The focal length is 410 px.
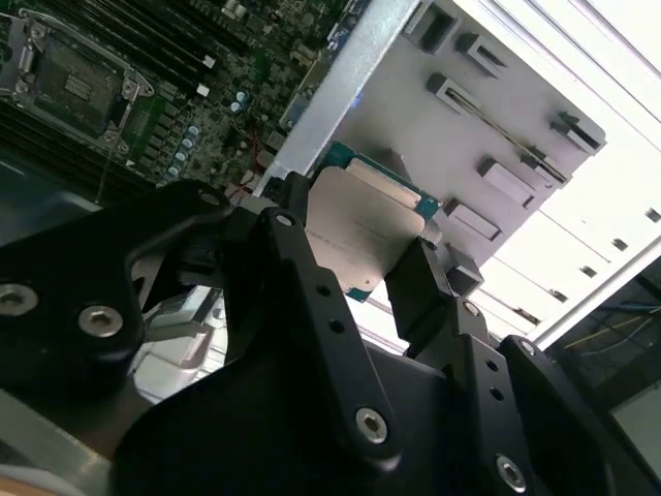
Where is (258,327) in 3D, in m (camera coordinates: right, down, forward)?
(-0.016, 0.018, 0.093)

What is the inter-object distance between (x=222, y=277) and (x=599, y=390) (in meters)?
1.910

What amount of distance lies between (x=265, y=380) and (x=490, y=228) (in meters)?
0.361

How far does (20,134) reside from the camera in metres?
0.338

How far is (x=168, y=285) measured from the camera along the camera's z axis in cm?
9.8

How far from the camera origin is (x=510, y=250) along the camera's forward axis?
42.0 centimetres

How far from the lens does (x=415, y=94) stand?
0.338 metres

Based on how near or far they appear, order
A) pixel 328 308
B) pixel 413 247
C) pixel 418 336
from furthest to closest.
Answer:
pixel 413 247 > pixel 418 336 > pixel 328 308

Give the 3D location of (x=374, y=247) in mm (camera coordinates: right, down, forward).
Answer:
(16, 1, 148)

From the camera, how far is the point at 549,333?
476 mm

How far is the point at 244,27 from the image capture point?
0.989 ft

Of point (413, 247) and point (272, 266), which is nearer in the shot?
point (272, 266)

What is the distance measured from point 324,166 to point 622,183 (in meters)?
0.378

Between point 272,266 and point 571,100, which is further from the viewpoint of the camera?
point 571,100

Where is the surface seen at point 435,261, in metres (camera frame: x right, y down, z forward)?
(0.036, 0.005, 0.139)

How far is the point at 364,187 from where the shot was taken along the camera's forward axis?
13.7 centimetres

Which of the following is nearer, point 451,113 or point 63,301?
point 63,301

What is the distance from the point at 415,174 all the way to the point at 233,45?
185mm

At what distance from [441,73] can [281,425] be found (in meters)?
0.329

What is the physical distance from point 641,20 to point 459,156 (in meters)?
0.169

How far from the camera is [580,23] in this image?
32.0 centimetres

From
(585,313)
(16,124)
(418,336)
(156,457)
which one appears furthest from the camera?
(585,313)

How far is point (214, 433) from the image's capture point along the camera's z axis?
5.9 centimetres
